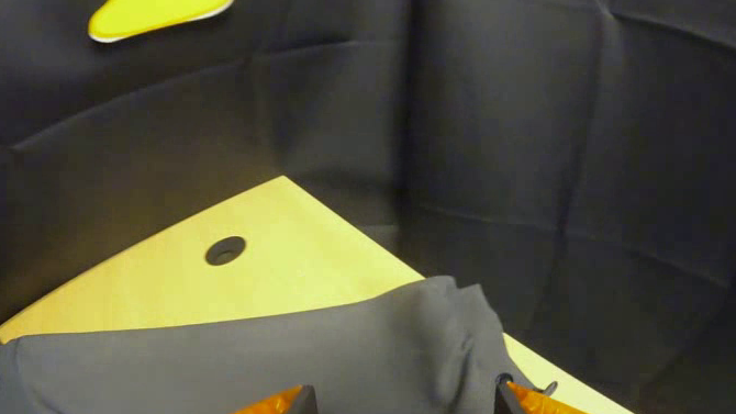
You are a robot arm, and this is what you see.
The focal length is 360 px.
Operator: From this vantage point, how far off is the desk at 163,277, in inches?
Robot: 12.9 in
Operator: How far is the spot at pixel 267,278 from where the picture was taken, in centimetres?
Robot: 30.8 cm
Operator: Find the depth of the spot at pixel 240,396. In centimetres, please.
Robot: 19.2 cm
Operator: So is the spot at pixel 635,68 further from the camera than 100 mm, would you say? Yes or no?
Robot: yes
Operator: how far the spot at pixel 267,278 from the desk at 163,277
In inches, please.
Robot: 5.2 in
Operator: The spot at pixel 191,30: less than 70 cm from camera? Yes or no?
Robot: yes
